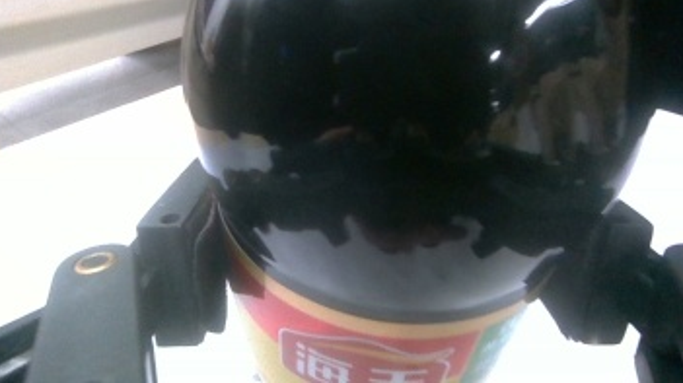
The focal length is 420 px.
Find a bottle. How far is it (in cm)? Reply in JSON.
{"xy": [417, 82], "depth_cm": 4.6}
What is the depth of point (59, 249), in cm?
21.9
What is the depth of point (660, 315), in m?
0.065
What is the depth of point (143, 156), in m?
0.288
